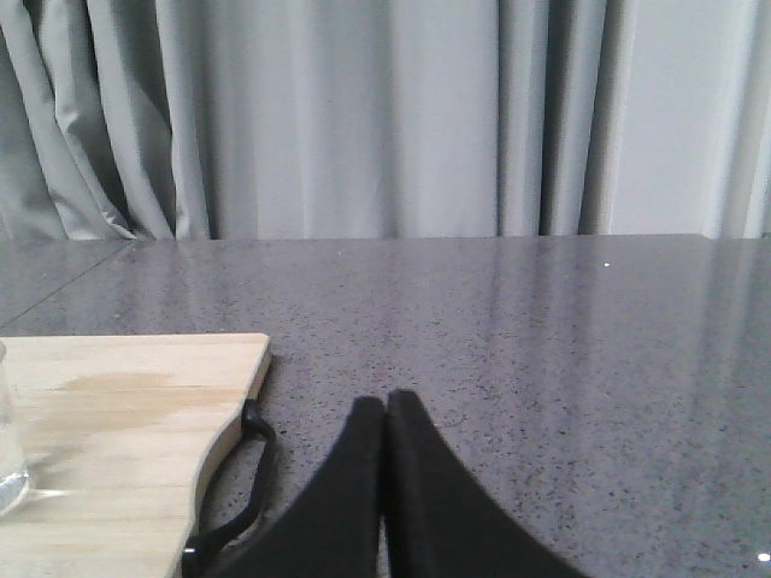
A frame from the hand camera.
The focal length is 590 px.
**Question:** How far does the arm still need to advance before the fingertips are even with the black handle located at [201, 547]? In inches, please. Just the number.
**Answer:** 3.0

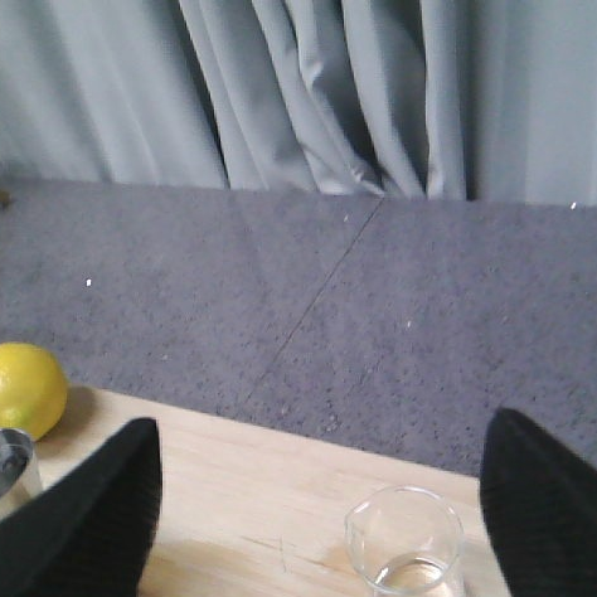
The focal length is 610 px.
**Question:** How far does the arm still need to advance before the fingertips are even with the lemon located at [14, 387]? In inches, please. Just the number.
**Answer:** 9.7

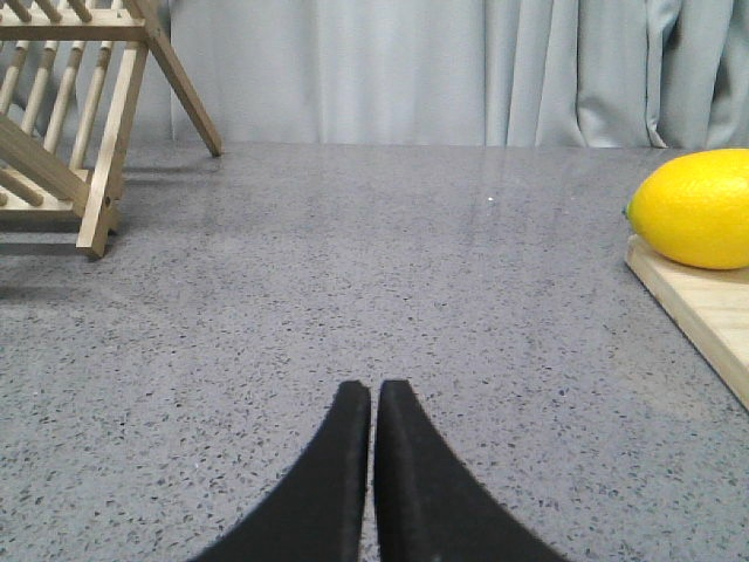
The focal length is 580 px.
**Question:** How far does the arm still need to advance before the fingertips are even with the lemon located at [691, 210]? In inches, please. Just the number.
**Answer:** 7.7

